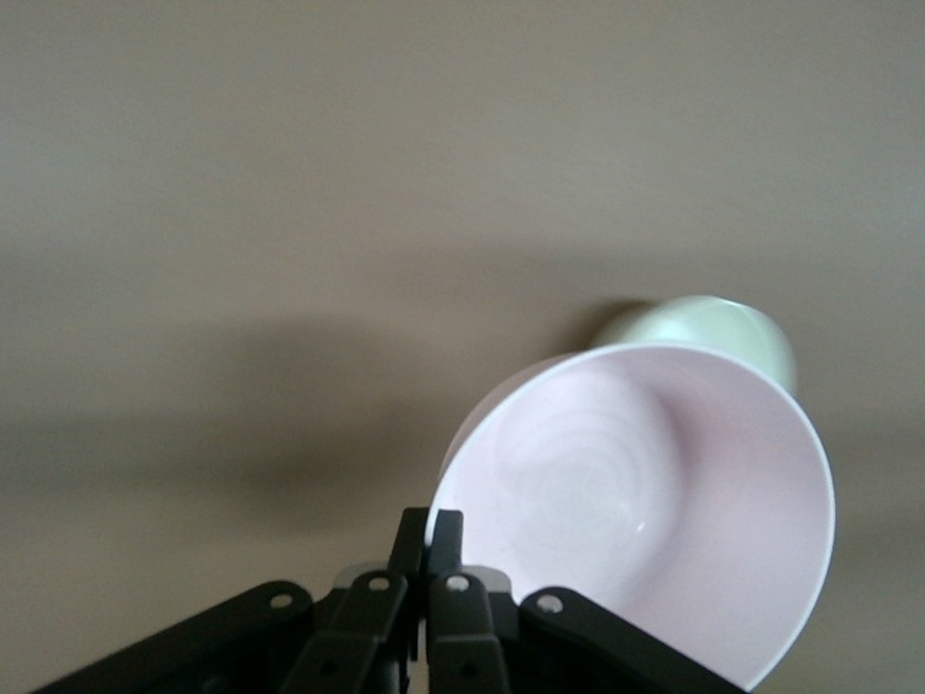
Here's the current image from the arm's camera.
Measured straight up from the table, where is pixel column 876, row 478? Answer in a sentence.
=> It's 0.0 cm up.
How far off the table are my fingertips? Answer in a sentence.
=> The drop is 15.3 cm.
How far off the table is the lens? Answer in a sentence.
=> The camera is at 29.9 cm.
